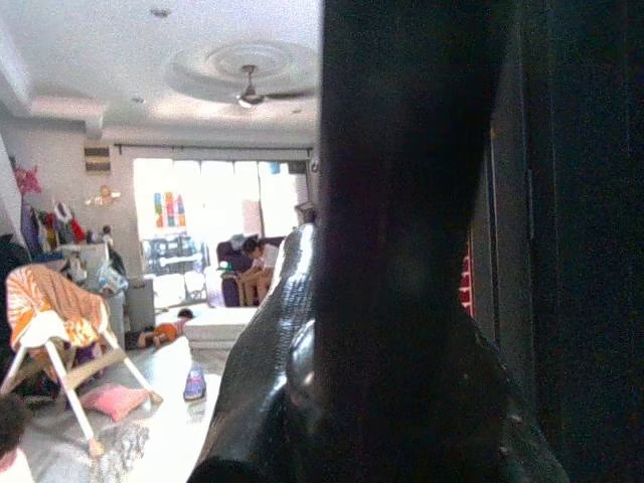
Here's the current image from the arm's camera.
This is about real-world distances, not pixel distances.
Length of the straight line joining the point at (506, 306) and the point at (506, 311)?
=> ~0.007 m
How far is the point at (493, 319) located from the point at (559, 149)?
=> ~0.255 m
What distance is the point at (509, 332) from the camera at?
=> ~0.565 m
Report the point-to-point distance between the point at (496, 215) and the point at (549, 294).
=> ~0.150 m
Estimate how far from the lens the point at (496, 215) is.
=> ~0.544 m
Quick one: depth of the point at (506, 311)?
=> ~0.560 m
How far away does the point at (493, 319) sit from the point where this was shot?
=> ~0.553 m
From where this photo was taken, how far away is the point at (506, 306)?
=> ~0.559 m
